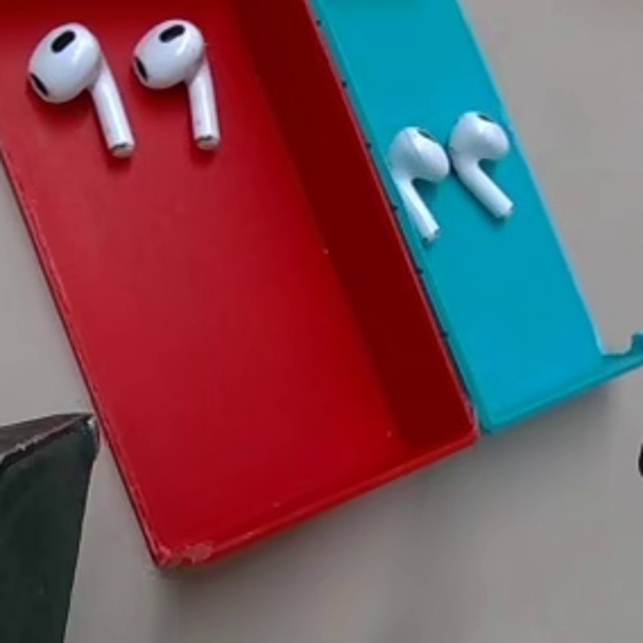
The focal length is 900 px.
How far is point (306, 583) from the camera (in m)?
0.21
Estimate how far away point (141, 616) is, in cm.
19.1
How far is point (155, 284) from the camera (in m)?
0.21
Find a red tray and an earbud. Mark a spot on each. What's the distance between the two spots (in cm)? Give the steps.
Red tray: pixel (245, 309), depth ≈ 21.6 cm
Earbud: pixel (69, 64), depth ≈ 19.5 cm
Difference across the image ≈ 6.3 cm
Depth difference = 21.6 - 19.5 = 2.1 cm
Total distance = √(difference across the image² + depth difference²) = √(6.3² + 2.1²) = 6.6 cm
